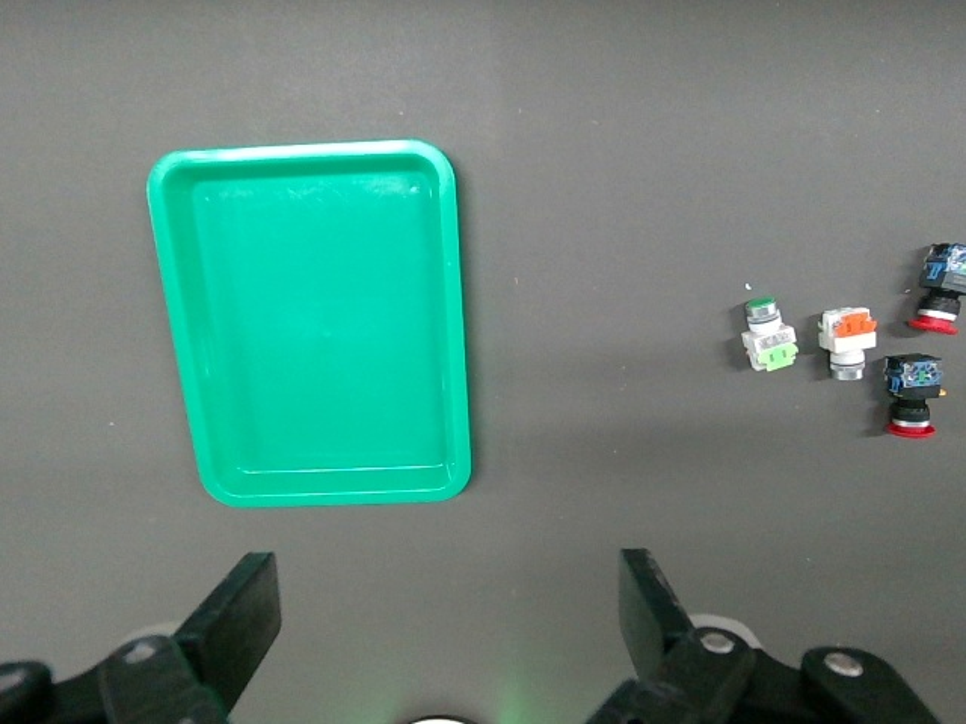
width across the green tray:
263 mm
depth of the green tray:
535 mm
